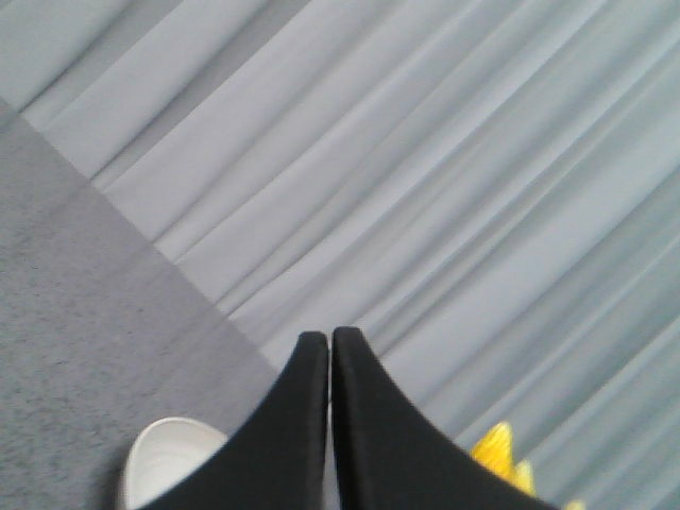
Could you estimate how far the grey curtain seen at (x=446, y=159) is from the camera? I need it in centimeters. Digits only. 80.1
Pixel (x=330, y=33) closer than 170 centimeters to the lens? Yes
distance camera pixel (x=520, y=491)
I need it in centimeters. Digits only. 6.1
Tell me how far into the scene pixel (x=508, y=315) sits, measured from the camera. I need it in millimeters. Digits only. 854
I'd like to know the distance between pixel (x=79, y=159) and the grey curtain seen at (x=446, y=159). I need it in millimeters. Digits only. 530
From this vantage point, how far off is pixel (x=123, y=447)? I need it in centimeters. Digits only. 35.9
